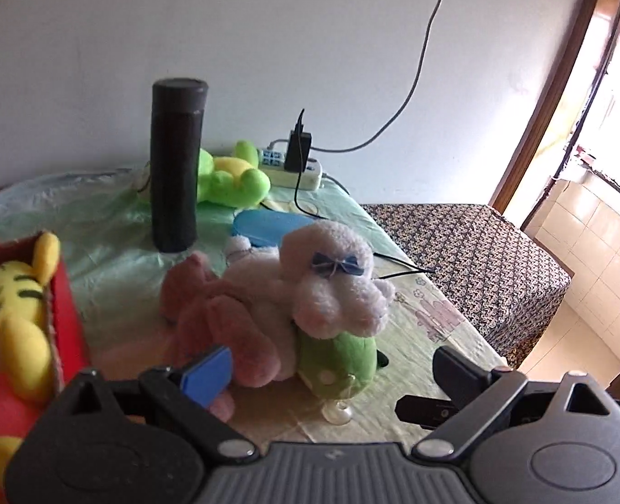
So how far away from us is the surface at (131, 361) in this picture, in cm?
27.0

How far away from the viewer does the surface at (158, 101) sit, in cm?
29.4

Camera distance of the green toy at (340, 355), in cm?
25.7

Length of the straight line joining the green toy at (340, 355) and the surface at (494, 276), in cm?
71.3

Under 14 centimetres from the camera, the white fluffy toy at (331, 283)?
nope

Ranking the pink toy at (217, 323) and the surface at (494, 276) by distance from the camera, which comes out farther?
surface at (494, 276)

